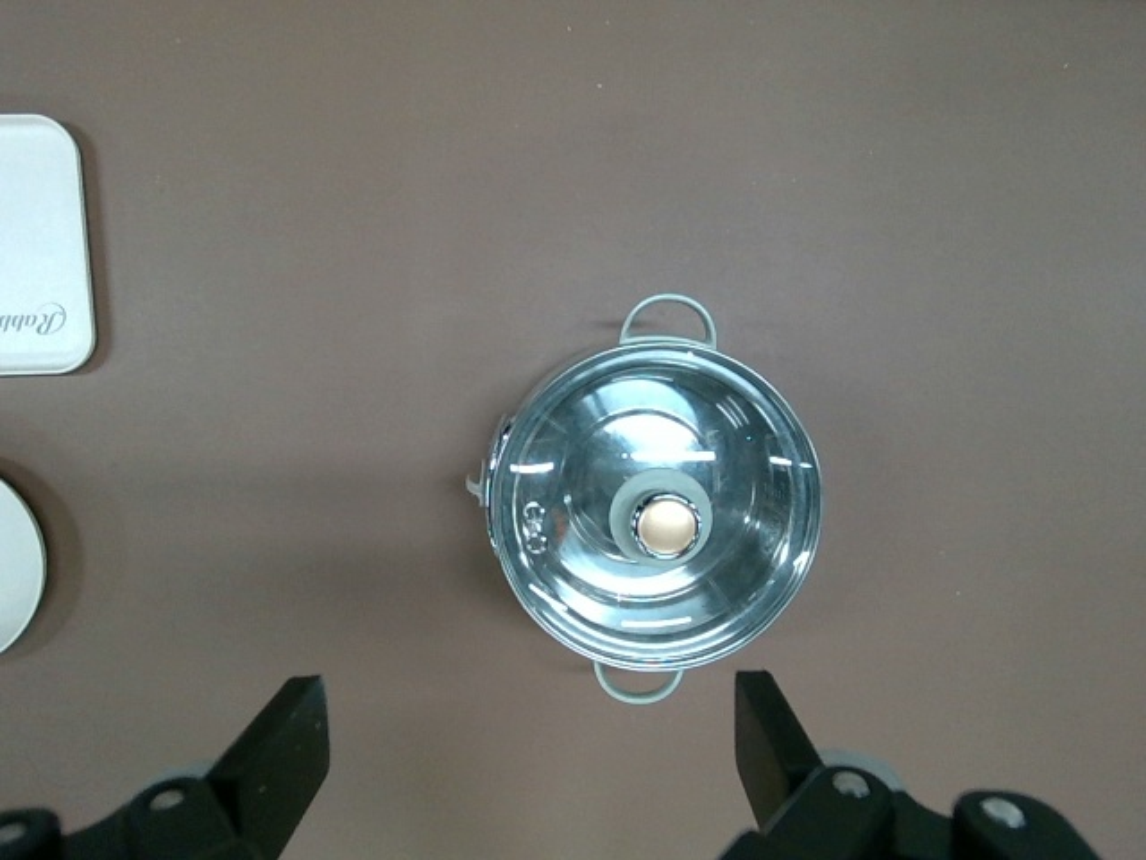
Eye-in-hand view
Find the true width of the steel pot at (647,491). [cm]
Just about 23.8 cm.
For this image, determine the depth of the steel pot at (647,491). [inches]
Roughly 18.0 in from the viewpoint.
